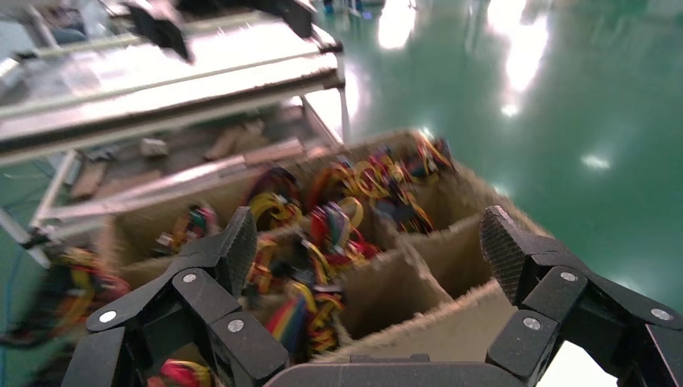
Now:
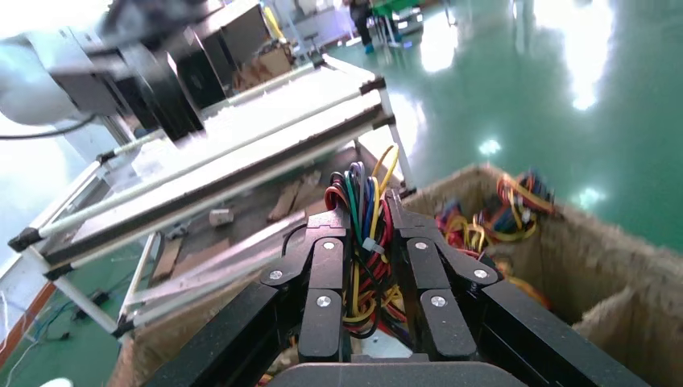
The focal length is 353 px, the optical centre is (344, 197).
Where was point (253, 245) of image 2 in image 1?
[186, 180]
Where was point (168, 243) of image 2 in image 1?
[91, 165]
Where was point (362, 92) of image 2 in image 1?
[320, 52]
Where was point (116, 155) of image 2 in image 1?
[38, 57]
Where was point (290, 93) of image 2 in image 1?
[247, 36]
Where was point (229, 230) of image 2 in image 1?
[162, 162]
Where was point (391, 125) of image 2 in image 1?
[341, 89]
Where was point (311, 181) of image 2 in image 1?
[253, 130]
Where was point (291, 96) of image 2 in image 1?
[249, 39]
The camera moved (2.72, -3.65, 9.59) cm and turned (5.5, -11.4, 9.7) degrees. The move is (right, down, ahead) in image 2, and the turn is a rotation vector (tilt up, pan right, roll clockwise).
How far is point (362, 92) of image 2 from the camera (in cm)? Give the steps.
In image 1: (320, 52)
Lens distortion: small
Without the rotation = (320, 52) rotated by (-5.5, 11.4, -9.7) degrees = (369, 90)
Shift in x = 369 - 362 = 7 px, too small to triangulate
Depth by eye ~ 106.4 cm
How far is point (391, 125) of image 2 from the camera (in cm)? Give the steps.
In image 1: (341, 89)
Lens distortion: small
Without the rotation = (341, 89) rotated by (-5.5, 11.4, -9.7) degrees = (396, 120)
Shift in x = 396 - 391 = 5 px, too small to triangulate
Depth by eye ~ 104.0 cm
